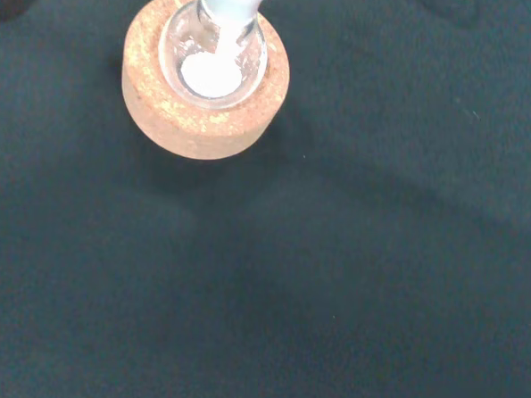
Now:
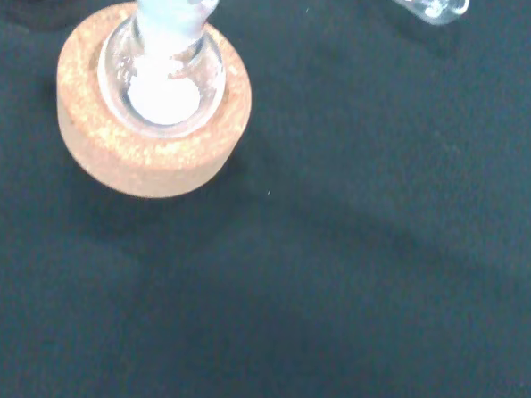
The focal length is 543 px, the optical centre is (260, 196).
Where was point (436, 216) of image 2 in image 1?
[455, 176]
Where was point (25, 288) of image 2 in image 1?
[103, 237]
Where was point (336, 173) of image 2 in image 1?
[364, 138]
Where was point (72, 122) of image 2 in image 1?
[139, 97]
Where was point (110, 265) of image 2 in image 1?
[171, 218]
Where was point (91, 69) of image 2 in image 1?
[152, 51]
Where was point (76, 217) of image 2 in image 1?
[141, 178]
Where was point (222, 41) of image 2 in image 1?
[263, 21]
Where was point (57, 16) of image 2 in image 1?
[117, 2]
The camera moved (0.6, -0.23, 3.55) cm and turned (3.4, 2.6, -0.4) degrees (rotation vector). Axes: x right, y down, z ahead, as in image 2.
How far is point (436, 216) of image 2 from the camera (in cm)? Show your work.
Same point in image 1: (455, 176)
Lens distortion: small
Without the rotation = (455, 176) rotated by (-3.4, -2.6, 0.4) degrees = (428, 210)
Shift in x = 428 - 436 = -8 px, too small to triangulate
Depth ~ 28.3 cm
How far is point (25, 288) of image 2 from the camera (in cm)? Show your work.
Same point in image 1: (103, 237)
Lens distortion: small
Without the rotation = (103, 237) rotated by (-3.4, -2.6, 0.4) degrees = (74, 269)
Shift in x = 74 - 25 = 49 px
Pixels from centre = 74 - 260 = -186 px
Depth = (focal length * move right - pixels from centre * move ahead) / shift = (543 * 0.6 - (-186) * 3.55) / 49 = (325.8 - (-660.3)) / 49 = 986.1 / 49 = 20.1 cm
